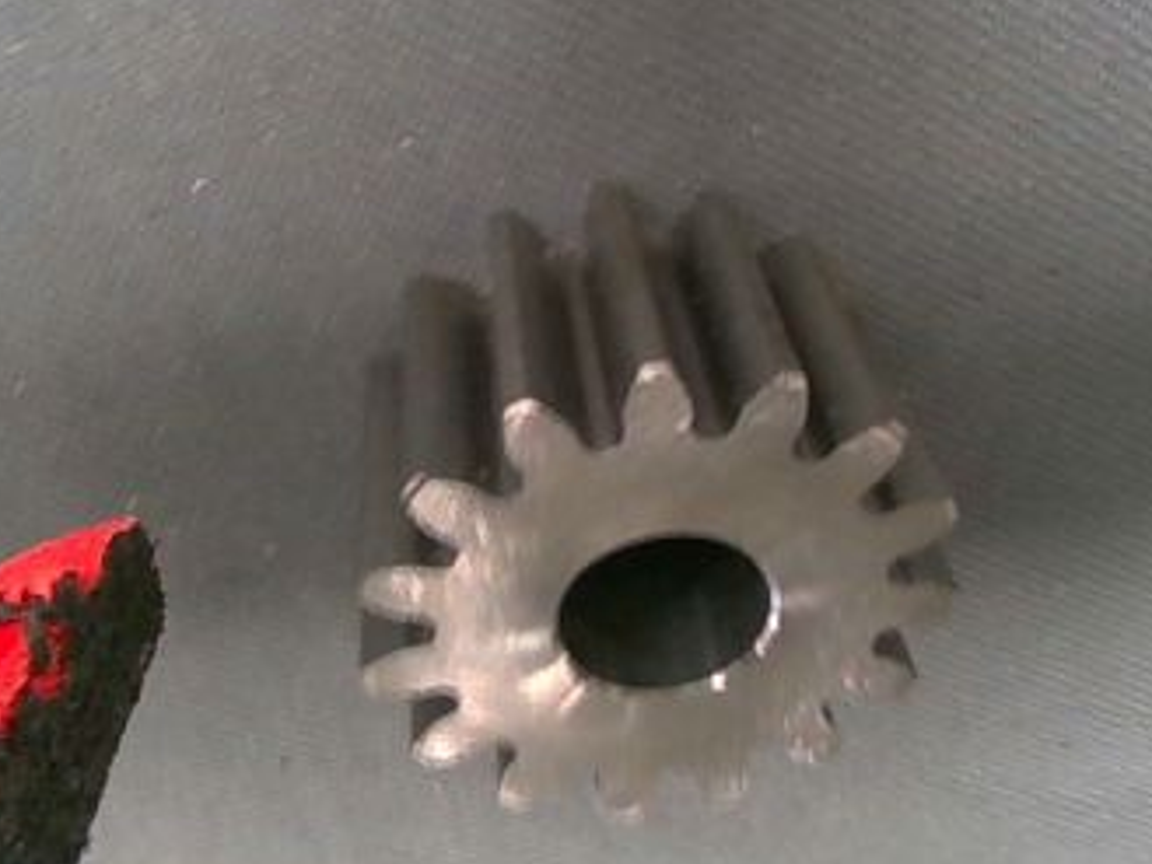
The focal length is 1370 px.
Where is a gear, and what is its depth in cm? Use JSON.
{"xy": [635, 592], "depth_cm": 10.2}
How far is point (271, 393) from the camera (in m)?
0.111
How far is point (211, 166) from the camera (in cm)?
10.0
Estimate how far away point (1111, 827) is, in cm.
15.8
